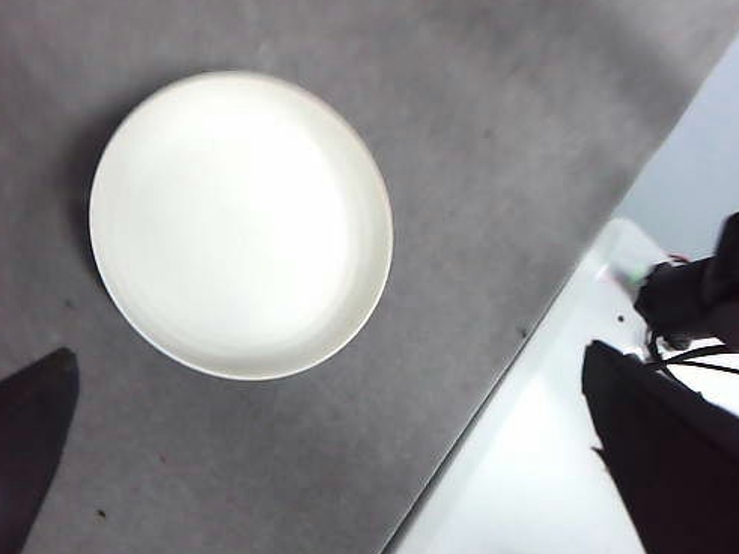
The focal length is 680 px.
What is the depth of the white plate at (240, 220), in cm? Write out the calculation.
Actual span ≈ 20.7 cm
Edge pixels: (241, 73), (241, 380)
Span in the image = 380 - 73 = 307 px
Distance from the camera = focal length × actual span / span in the image = 680 × 20.7 / 307 = 45.9 cm
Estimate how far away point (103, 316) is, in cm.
42.9
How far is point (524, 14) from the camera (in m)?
0.626
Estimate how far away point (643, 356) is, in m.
0.557
